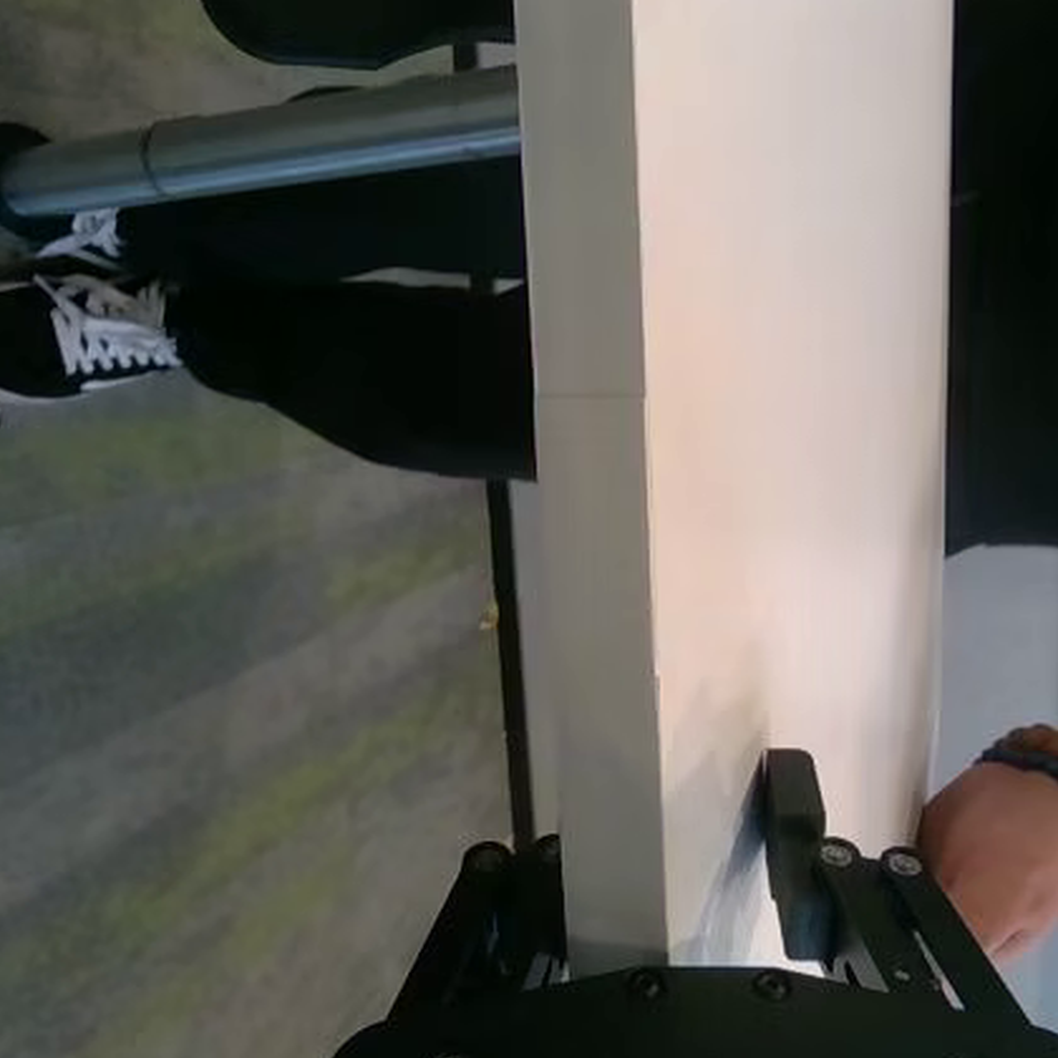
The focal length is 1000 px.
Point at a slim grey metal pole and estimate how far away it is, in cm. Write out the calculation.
Location: (437, 119)
Opposite edges: (255, 110), (266, 188)
Span in pixels = sqrt((266 - 255)**2 + (188 - 110)**2) = 79 px
True span ~ 2.7 cm
Distance = focal length * true span / span in pixels = 1000 * 2.7 / 79 = 34.2 cm
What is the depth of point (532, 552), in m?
1.651
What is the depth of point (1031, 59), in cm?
51.7
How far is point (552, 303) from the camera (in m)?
0.133
